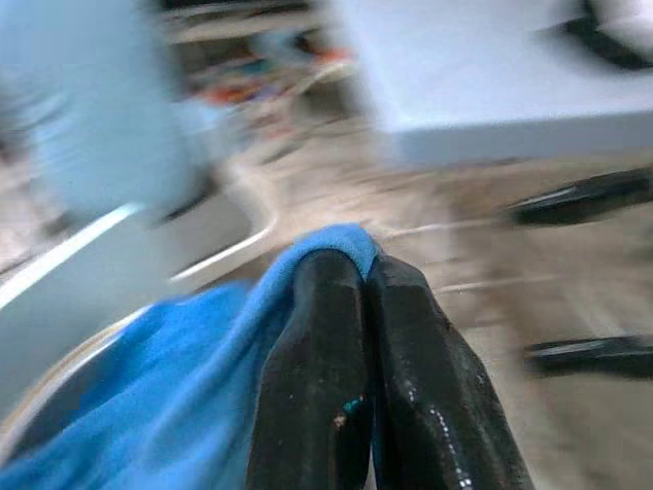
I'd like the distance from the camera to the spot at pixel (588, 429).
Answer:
35.4 inches
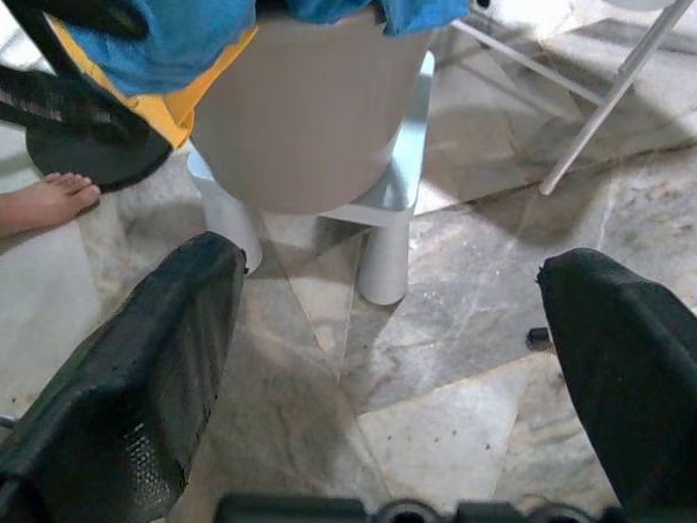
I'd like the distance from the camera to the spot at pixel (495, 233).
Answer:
34.9 inches
